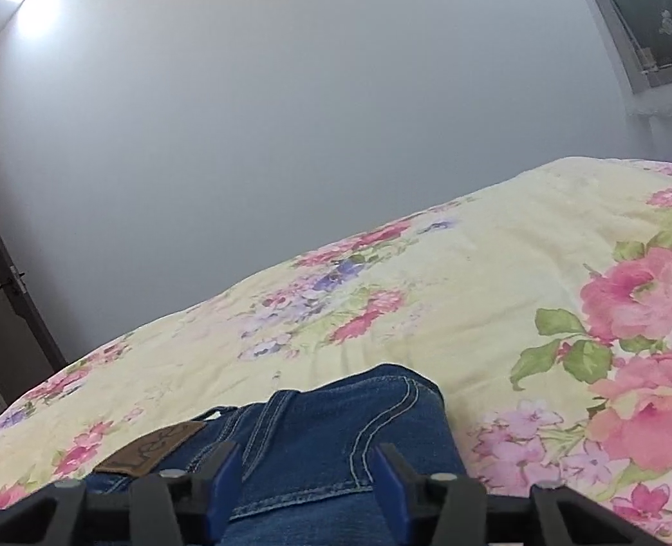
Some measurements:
Would you say the bedspread at pixel (508, 266) sits under 1 metre away from the camera? (Y/N)
Answer: Y
camera to the spot at (397, 202) distance pls
In m, please. Round it. Tell me briefly.
Answer: I'd estimate 2.1 metres.
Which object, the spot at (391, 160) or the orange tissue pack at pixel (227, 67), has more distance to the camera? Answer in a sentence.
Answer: I don't see the orange tissue pack anywhere in the frame.
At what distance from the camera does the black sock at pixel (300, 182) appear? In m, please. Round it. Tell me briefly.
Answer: I can't spot any black sock.
Depth order question: does the spot at (628, 172) come after the spot at (550, 459) going away from the camera? (Y/N)
Answer: Y
